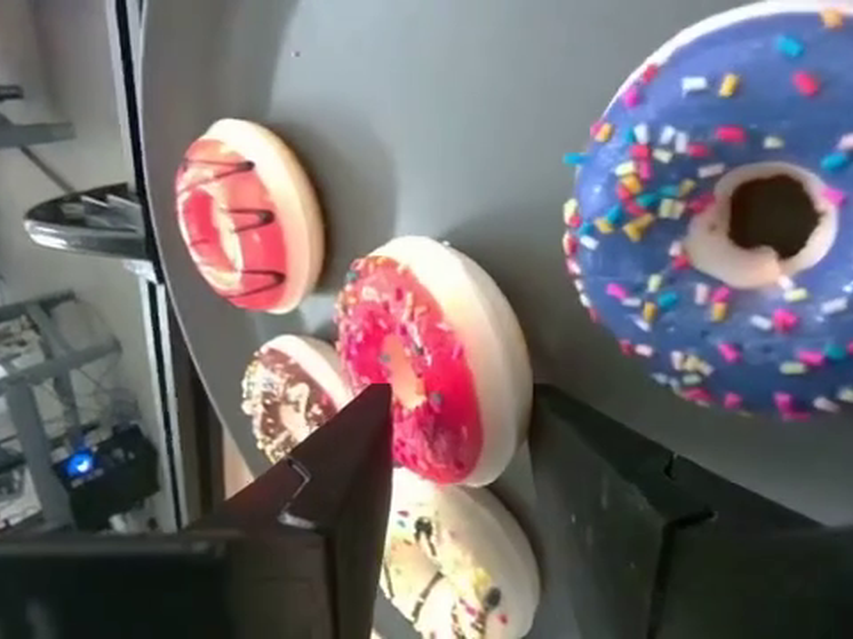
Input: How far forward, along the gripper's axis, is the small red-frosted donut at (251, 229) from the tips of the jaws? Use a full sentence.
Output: The forward offset of the small red-frosted donut at (251, 229) from the gripper's fingertips along the gripper's axis is 3.8 centimetres.
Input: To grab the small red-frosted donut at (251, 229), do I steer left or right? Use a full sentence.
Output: Compared with the jaws, the small red-frosted donut at (251, 229) is off to the left.
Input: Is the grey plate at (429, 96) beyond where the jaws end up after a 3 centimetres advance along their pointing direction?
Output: no
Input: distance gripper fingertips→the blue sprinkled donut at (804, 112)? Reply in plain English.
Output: Straight-line range from the fingertips to the blue sprinkled donut at (804, 112): 7.1 centimetres.
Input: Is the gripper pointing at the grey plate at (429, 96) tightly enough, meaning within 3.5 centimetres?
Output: no
